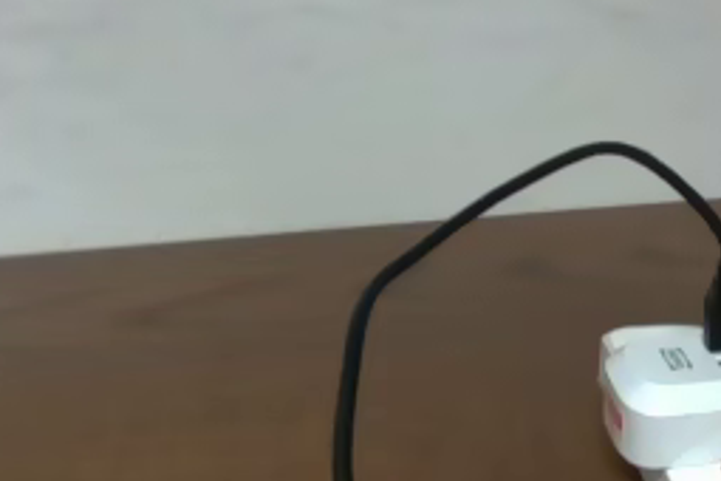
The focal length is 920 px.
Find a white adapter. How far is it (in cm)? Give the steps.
Position in the image: (694, 400)
Edges: (698, 329), (698, 462)
Size in the image = 462 − 329 = 133 px
Real size ≈ 5.2 cm
Distance = focal length × real size / size in the image = 920 × 5.2 / 133 = 36.0 cm
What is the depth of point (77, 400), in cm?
46.1
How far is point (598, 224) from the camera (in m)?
0.608
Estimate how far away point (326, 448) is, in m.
0.415
